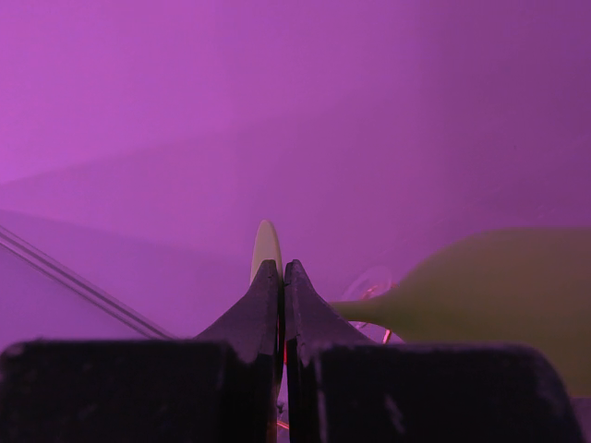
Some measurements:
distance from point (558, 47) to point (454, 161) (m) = 0.140
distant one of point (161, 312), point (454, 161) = point (161, 312)
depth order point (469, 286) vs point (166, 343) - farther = point (469, 286)
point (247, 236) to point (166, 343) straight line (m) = 0.612
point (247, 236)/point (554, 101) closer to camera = point (554, 101)
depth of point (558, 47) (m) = 0.347
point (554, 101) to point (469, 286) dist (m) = 0.310
